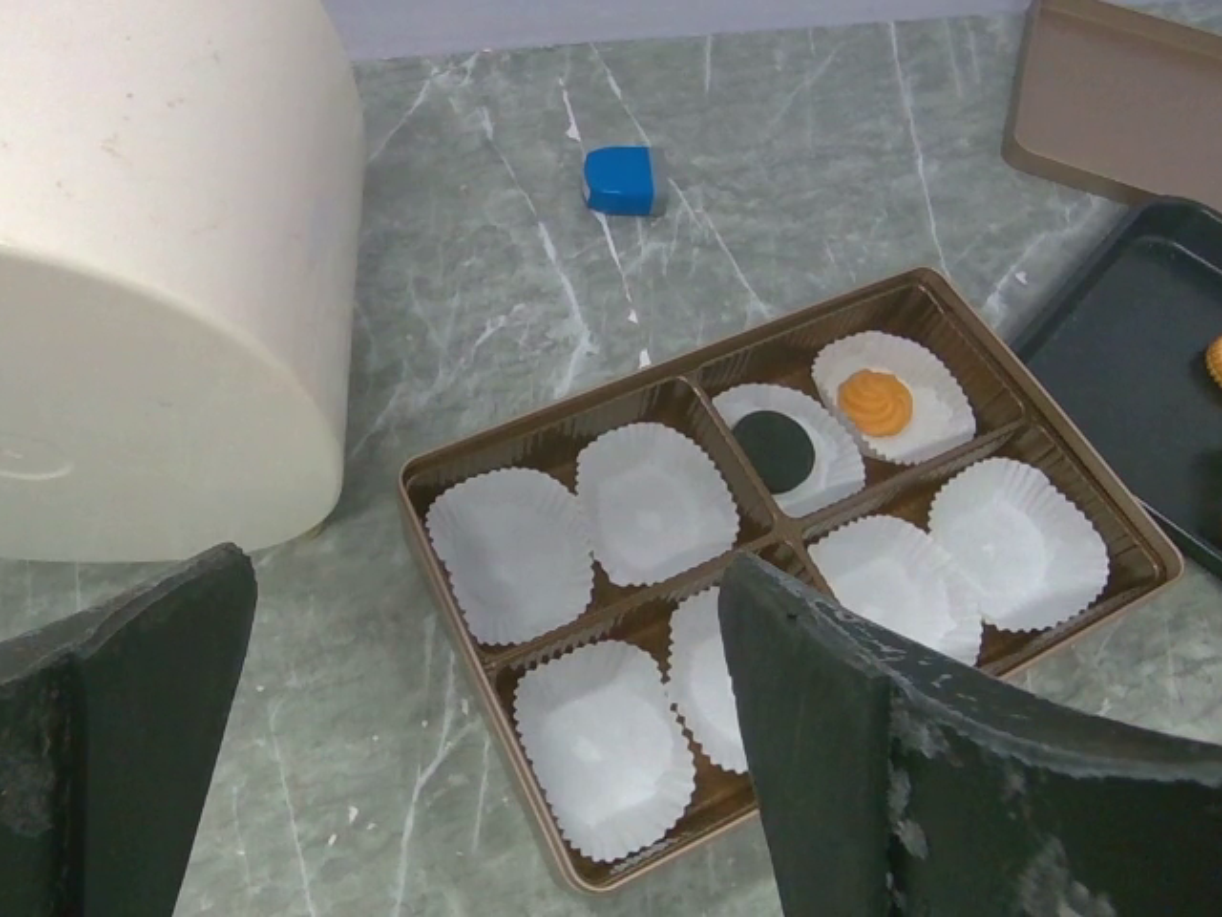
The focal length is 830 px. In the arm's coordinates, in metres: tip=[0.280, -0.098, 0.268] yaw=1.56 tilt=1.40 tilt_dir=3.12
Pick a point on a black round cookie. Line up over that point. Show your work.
Black round cookie: at (774, 440)
Where the gripper would land: (461, 779)
Error right in the picture ~ 0.161 m
Error up in the picture ~ 0.174 m
Picture right, in the arm's axes = (cos(yaw), sin(yaw)) = (cos(1.56), sin(1.56)) = (0.011, 1.000)
Picture up, in the arm's axes = (-sin(yaw), cos(yaw)) = (-1.000, 0.011)
Move = error right * picture right + error up * picture up = 0.161 * (0.011, 1.000) + 0.174 * (-1.000, 0.011) = (-0.172, 0.163) m
New position = tip + move = (0.280, -0.098) + (-0.172, 0.163) = (0.108, 0.065) m
Distance to move = sqrt((-0.172)**2 + 0.163**2) = 0.237 m
Lined up to begin with (within 0.02 m)? 0.237 >= 0.02, so no
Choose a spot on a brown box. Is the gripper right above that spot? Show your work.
Brown box: at (909, 306)
Where the gripper would land: (461, 779)
Error right in the picture ~ 0.240 m
Error up in the picture ~ 0.248 m
Picture right, in the arm's axes = (cos(yaw), sin(yaw)) = (cos(1.56), sin(1.56)) = (0.011, 1.000)
Picture up, in the arm's axes = (-sin(yaw), cos(yaw)) = (-1.000, 0.011)
Move = error right * picture right + error up * picture up = 0.240 * (0.011, 1.000) + 0.248 * (-1.000, 0.011) = (-0.245, 0.243) m
New position = tip + move = (0.280, -0.098) + (-0.245, 0.243) = (0.035, 0.145) m
Distance to move = sqrt((-0.245)**2 + 0.243**2) = 0.345 m
Lined up (within 0.02 m)? 0.345 >= 0.02, so no
